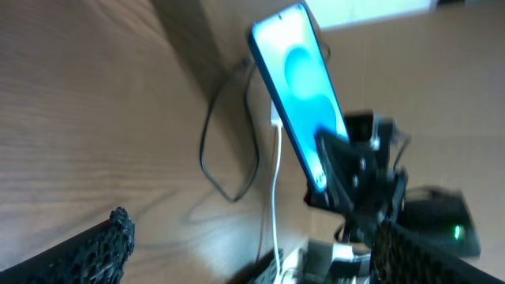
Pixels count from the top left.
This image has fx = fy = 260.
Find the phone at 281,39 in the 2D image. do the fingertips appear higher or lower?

lower

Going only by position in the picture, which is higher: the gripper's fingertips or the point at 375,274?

the gripper's fingertips

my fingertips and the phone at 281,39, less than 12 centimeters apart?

nope

